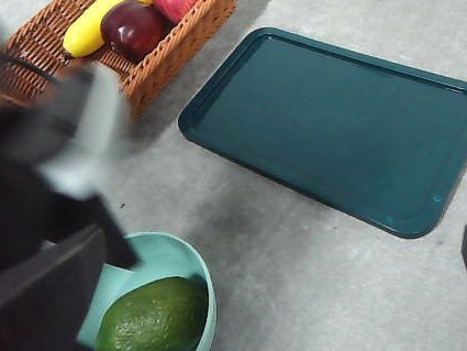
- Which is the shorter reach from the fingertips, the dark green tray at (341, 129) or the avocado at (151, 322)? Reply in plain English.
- The jaws are nearer to one of the dark green tray at (341, 129) and the avocado at (151, 322), namely the avocado.
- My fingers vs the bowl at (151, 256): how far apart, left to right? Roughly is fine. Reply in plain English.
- I need to move sideways to line up with the bowl at (151, 256), and the move is 10 cm left.
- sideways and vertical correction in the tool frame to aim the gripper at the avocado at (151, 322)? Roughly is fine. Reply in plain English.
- In the gripper's frame, pointing the fingers straight at the avocado at (151, 322) calls for a shift of 9 cm left and 17 cm down.
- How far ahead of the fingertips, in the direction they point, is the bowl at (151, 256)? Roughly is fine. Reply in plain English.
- In the gripper's forward direction, the gap from the tips to the bowl at (151, 256) measures 21 cm.
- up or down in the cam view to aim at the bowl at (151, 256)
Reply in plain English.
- To be aimed dead at the bowl at (151, 256), I should move in my camera view down.
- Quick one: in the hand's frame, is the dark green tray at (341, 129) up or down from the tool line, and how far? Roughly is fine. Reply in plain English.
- The up/down move of the end effector in its own frame that lines it up with the dark green tray at (341, 129) is 10 cm down.
